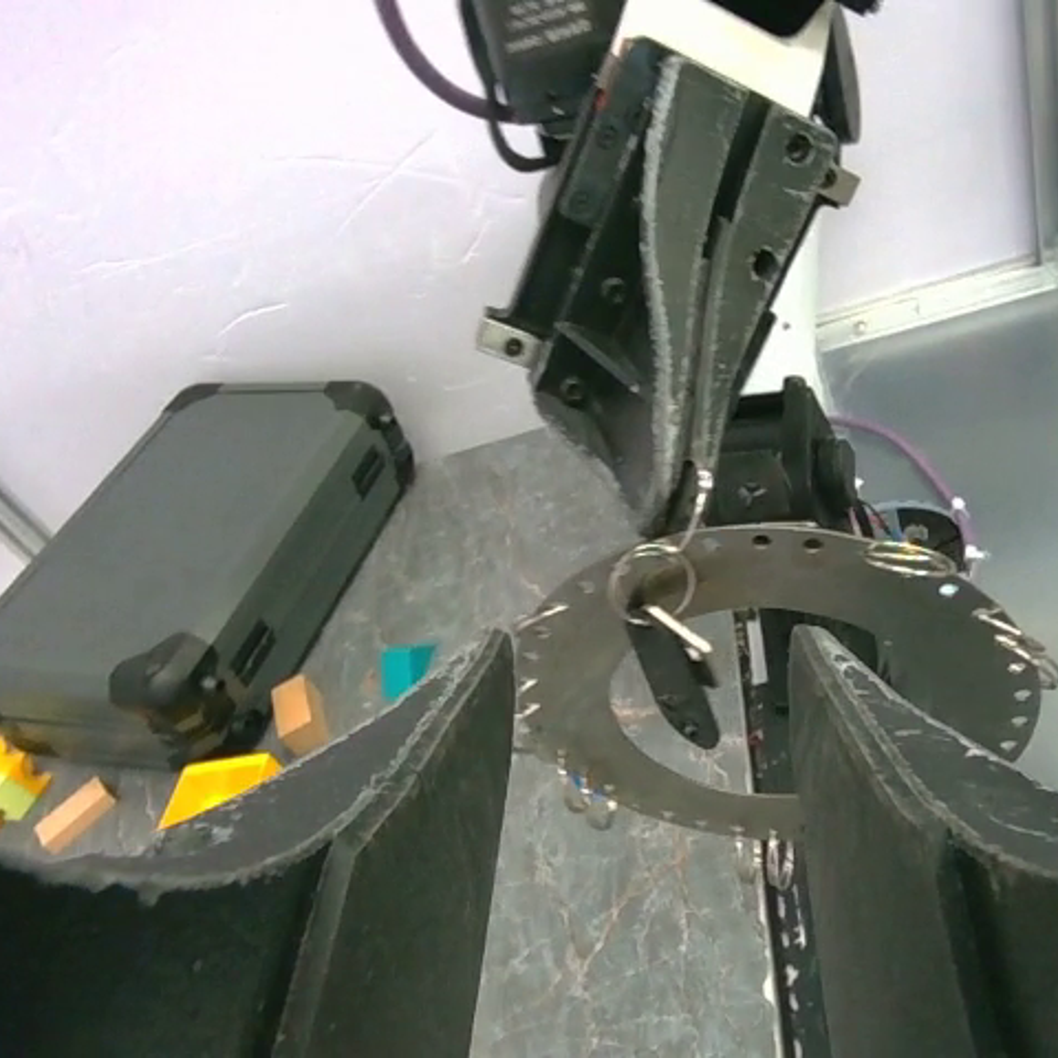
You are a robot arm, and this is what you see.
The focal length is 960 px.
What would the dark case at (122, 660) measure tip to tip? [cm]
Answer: 36.4 centimetres.
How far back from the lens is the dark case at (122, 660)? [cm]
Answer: 61.8 centimetres.
